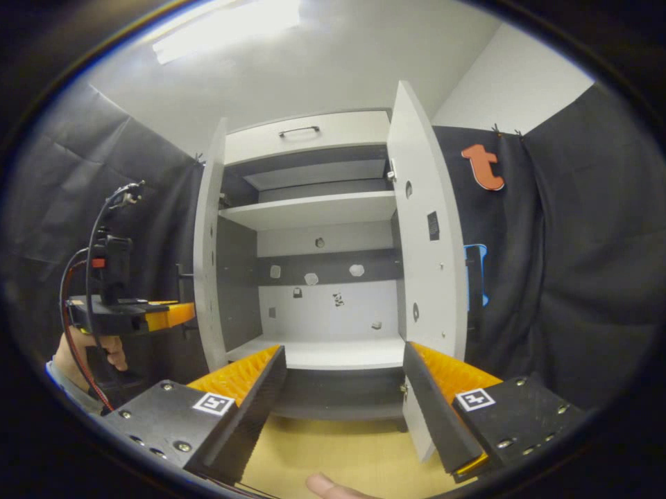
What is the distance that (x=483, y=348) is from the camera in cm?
71.3

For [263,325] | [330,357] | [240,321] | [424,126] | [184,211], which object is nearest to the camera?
[424,126]

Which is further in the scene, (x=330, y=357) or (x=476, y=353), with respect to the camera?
(x=476, y=353)

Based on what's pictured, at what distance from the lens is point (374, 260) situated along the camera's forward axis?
2.626 feet

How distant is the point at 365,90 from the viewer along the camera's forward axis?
5.513 feet

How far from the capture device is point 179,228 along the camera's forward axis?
986 millimetres

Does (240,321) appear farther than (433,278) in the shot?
Yes

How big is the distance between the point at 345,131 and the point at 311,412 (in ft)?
3.005

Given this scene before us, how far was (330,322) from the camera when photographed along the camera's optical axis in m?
0.798

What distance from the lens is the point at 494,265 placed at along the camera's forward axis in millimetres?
736

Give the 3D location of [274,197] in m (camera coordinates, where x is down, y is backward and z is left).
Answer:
(-0.236, -0.849, 0.237)

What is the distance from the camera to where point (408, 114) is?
0.282 m

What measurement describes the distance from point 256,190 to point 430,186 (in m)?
0.745

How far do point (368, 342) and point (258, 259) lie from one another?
0.538 meters

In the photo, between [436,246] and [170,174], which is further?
[170,174]

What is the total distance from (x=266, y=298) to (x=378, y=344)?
1.548 ft

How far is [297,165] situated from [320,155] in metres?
0.093

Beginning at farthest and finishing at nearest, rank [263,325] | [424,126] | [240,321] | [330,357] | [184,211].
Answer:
[184,211] → [263,325] → [240,321] → [330,357] → [424,126]

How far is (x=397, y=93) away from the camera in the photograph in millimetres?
305

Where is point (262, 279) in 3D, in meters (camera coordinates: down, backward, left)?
(0.133, -0.834, 0.278)

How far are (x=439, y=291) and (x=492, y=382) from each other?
0.191 metres

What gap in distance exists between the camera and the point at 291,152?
1.778 feet

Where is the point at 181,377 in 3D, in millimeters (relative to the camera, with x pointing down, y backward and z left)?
(717, -738, 777)
